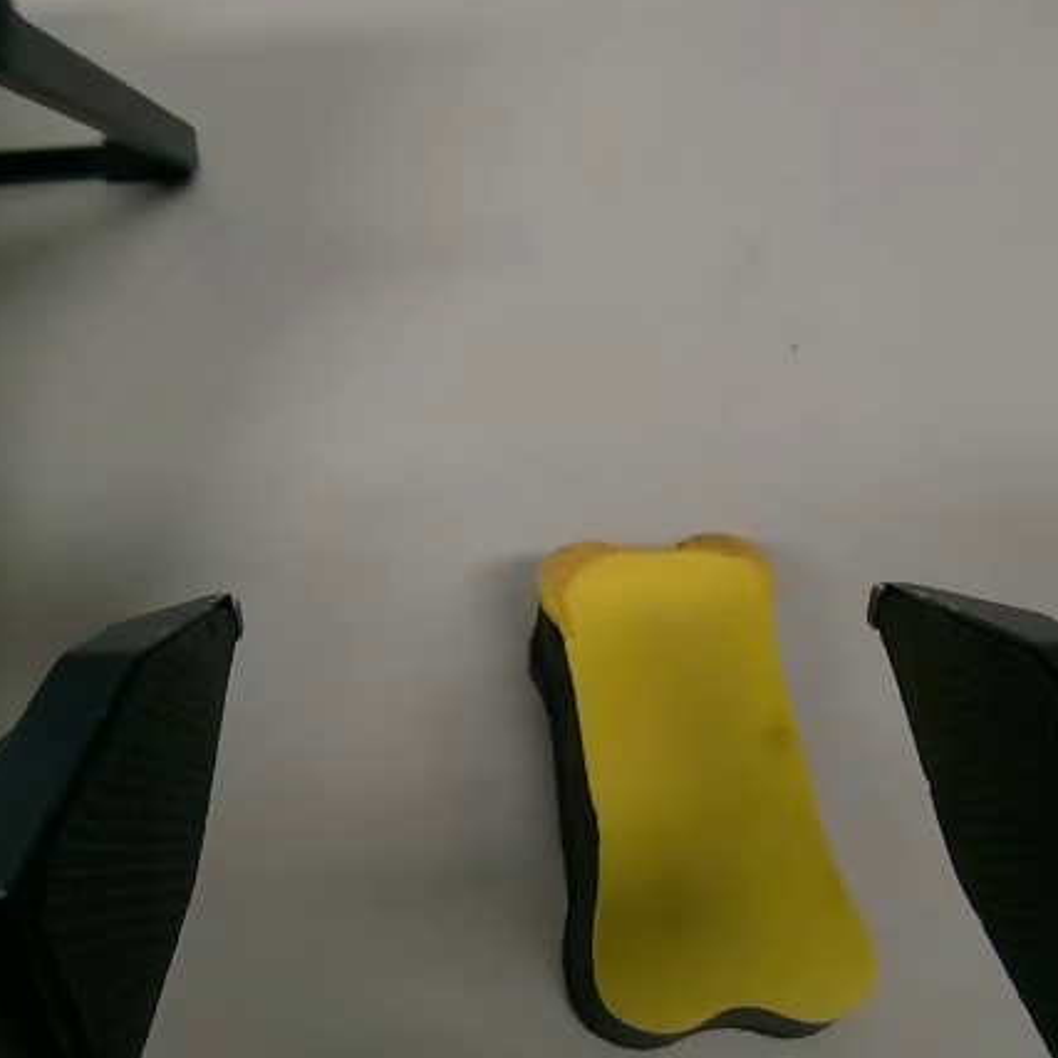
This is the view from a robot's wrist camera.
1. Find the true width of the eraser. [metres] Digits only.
0.039
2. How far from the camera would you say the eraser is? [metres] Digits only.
0.147
